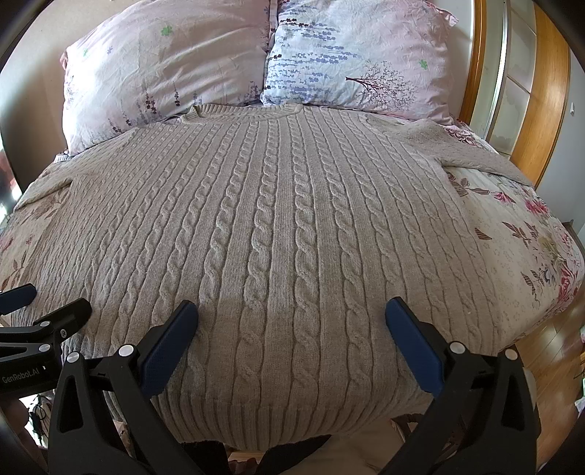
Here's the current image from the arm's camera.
From the lens, pixel 294,237 is about 14.0 centimetres away.
The scene depth at pixel 457,205 is 16.0 centimetres.
The segment joining pixel 373,412 and pixel 446,203 has a length of 17.3 centimetres.
Pixel 418,108 is farther from the camera than pixel 446,203 by 16.7 centimetres.
The distance from the camera to pixel 343,118 is 30.8 centimetres.
Pixel 270,337 sits 9.8 centimetres from the camera.
